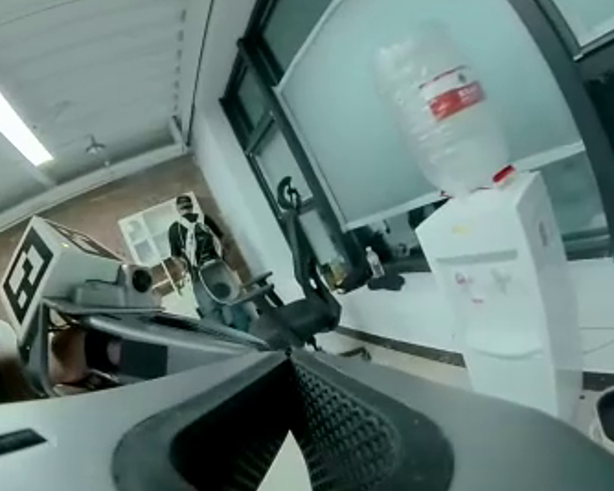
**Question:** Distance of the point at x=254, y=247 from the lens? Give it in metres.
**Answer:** 3.207 m.

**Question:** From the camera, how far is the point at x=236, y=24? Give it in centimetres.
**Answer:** 178.8 cm.

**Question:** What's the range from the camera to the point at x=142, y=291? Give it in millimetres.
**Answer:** 187 mm.

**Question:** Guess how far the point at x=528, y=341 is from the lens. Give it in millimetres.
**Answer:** 622 mm.

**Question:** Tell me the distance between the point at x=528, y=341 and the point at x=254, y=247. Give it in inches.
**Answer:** 112.6 in.

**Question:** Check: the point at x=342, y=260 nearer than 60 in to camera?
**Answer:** No.

